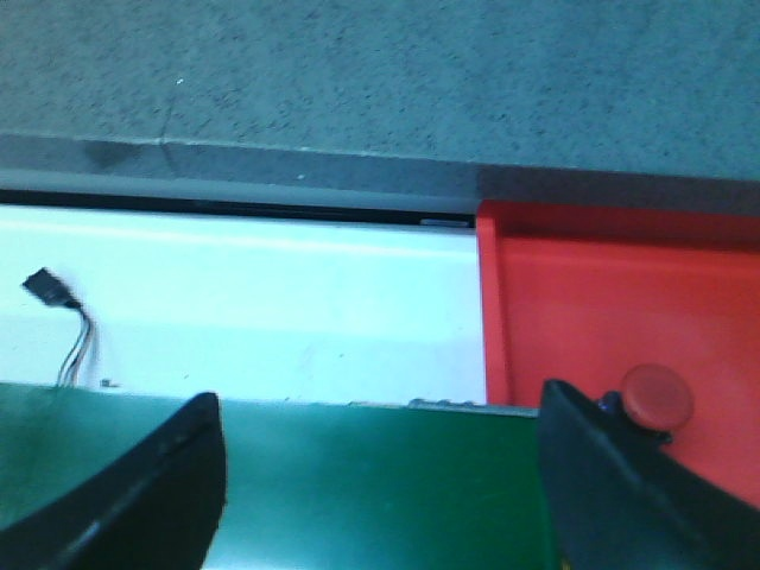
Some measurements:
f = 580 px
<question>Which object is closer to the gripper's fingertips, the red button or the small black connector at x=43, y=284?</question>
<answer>the red button</answer>
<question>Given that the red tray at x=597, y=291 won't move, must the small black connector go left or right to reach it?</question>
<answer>right</answer>
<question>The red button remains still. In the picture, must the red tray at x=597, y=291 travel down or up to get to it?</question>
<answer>down</answer>
